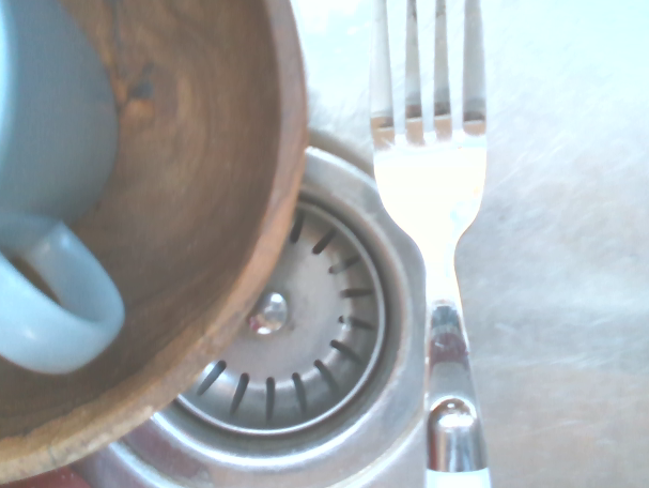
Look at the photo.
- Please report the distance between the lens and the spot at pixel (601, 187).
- 0.207 m
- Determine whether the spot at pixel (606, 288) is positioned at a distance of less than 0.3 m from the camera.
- yes
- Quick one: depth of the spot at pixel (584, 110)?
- 0.206 m
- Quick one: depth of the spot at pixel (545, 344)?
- 0.210 m
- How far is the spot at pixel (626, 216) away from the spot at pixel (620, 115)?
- 0.032 m
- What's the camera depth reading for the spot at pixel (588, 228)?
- 0.208 m
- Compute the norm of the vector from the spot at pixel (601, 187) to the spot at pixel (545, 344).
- 0.053 m
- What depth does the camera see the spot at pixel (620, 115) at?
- 0.206 m
